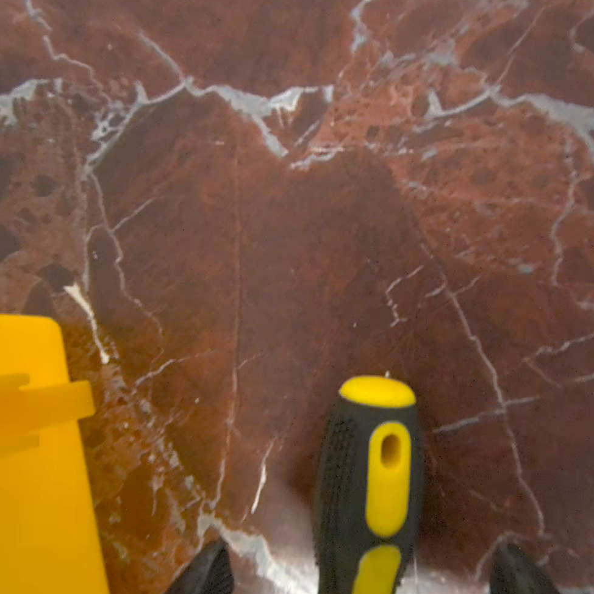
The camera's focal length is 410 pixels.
Estimate the sideways and vertical offset of the screwdriver at (368,497) from the gripper's line of sight. I need it in centimetres. Leave out the unit. Use signs: + is right and down.
[+0.4, -1.5]
Say the depth of the screwdriver at (368,497). I need it in centimetres. Leave out the unit.
9.0
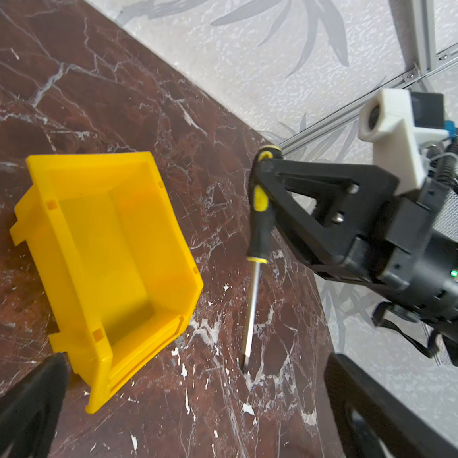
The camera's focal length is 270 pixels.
Estimate the sideways and vertical offset of the screwdriver from the gripper's line of sight. I need it in centimetres. Leave out the unit. Count right and down as positive.
[+5.1, -0.5]
Say the depth of the screwdriver. I need it in centimetres. Leave out the unit.
19.7
